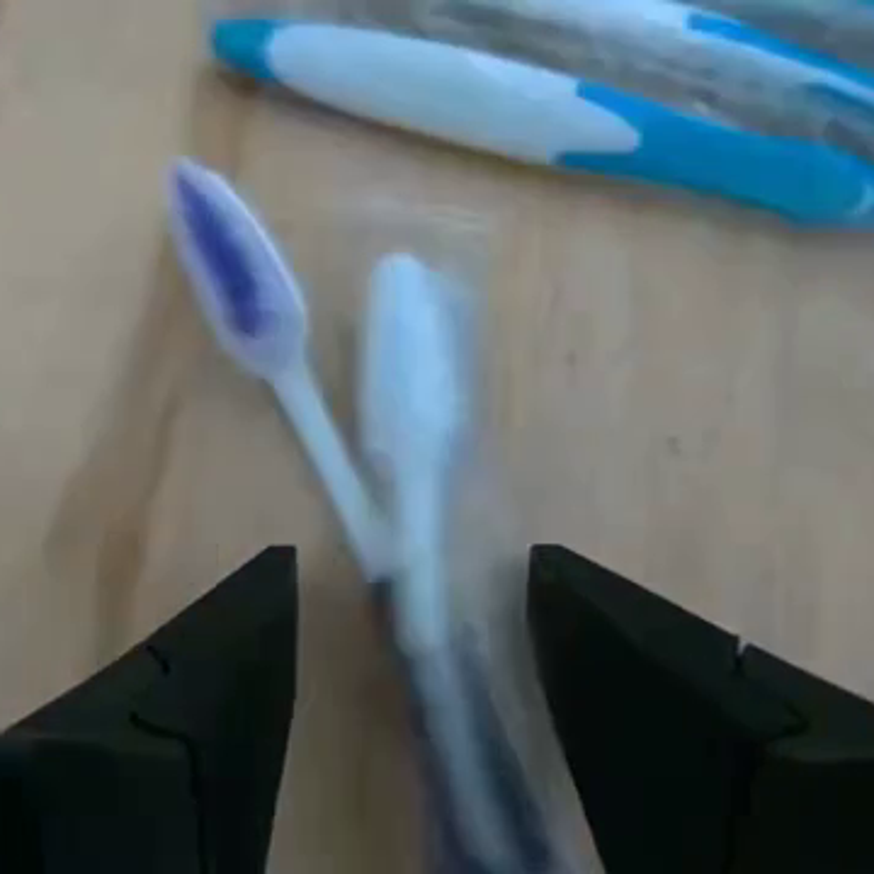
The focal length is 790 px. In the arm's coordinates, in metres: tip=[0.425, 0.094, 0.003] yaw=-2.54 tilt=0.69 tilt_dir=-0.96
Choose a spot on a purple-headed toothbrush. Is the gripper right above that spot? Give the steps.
Purple-headed toothbrush: at (231, 263)
Spot straight below the gripper: (411, 574)
Error right in the image ≈ -0.025 m
Error up in the image ≈ 0.044 m
Image right, in the arm's axes = (cos(yaw), sin(yaw)) = (cos(-2.54), sin(-2.54)) = (-0.824, -0.566)
Image up, in the arm's axes = (-sin(yaw), cos(yaw)) = (0.566, -0.824)
Move = error right * image right + error up * image up = -0.025 * (-0.824, -0.566) + 0.044 * (0.566, -0.824) = (0.046, -0.022) m
Goal = tip + move = (0.425, 0.094) + (0.046, -0.022) = (0.471, 0.072) m
Distance to move = sqrt(0.046^2 + (-0.022)^2) = 0.051 m
Lined up (within 0.02 m)? 0.051 >= 0.02, so no
